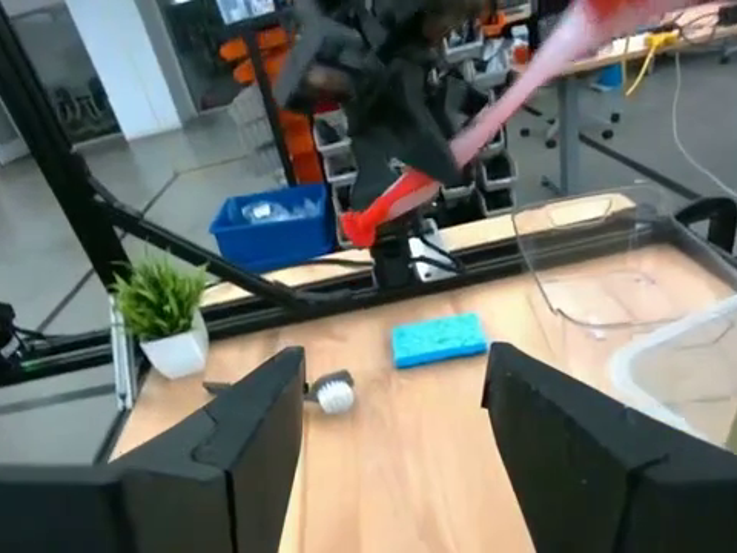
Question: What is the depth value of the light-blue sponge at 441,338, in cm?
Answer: 57.5 centimetres

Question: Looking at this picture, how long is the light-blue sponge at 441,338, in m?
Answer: 0.104 metres

